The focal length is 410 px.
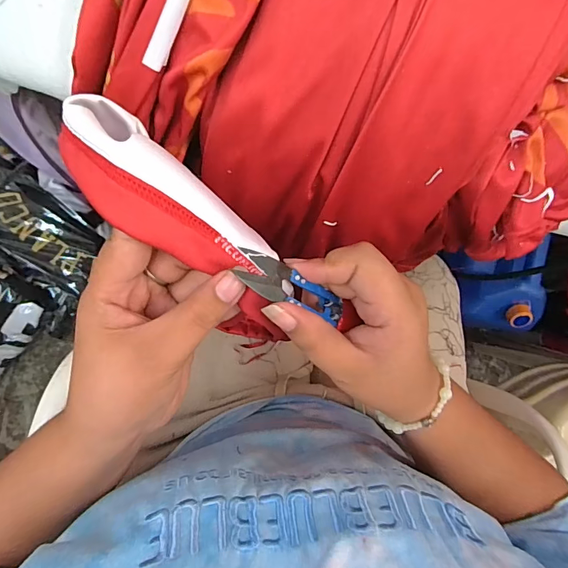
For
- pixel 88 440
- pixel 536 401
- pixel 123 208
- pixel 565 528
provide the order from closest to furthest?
pixel 123 208
pixel 88 440
pixel 565 528
pixel 536 401

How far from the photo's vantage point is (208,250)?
0.207 metres

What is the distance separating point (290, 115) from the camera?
25.1 cm

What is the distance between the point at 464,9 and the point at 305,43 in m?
0.082

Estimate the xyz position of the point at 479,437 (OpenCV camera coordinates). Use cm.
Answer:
(13.7, 10.7, 28.9)

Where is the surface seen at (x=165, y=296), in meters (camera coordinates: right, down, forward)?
(-0.067, 0.007, 0.232)

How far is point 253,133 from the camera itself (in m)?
0.265

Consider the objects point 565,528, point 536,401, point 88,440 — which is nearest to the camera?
point 88,440

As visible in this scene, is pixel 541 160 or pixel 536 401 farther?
pixel 536 401

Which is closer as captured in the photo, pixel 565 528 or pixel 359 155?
pixel 359 155

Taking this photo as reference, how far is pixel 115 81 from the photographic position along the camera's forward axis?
0.871 ft

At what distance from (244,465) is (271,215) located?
0.169 metres

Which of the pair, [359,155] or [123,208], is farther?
[359,155]

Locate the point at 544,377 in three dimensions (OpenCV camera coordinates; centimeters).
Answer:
(43.1, 15.5, 68.5)

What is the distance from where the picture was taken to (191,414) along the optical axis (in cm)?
43.2

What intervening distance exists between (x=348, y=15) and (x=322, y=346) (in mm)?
175

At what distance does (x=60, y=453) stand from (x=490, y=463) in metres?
0.279

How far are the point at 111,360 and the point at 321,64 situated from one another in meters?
0.195

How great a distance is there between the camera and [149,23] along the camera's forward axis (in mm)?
241

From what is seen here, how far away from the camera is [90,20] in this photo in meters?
0.255

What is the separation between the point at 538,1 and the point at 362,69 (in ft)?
0.311

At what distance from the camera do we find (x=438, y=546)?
21.0cm

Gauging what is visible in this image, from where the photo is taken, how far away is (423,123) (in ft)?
0.794
